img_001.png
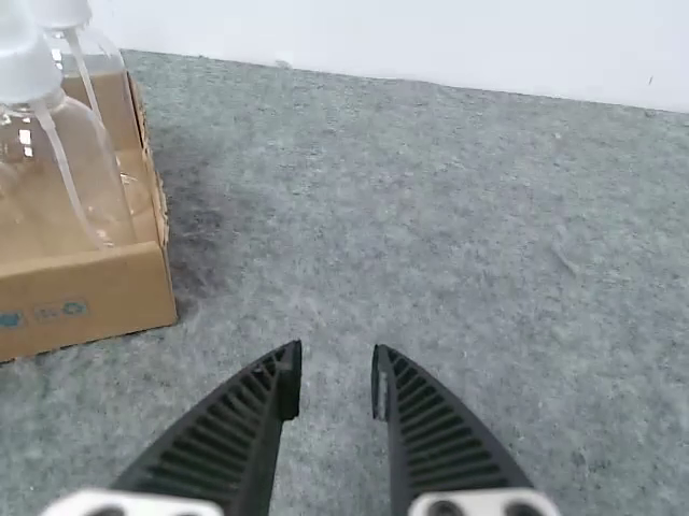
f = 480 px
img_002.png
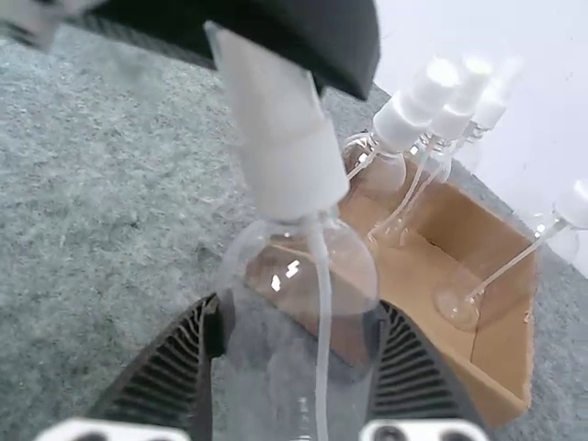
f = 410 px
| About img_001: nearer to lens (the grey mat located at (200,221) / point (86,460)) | Point (86,460) |
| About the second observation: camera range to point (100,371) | 18.5 centimeters |
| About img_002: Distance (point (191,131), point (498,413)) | 26.2 centimeters |
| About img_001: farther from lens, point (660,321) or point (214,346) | Point (660,321) |
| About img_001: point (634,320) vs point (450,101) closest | Point (634,320) |
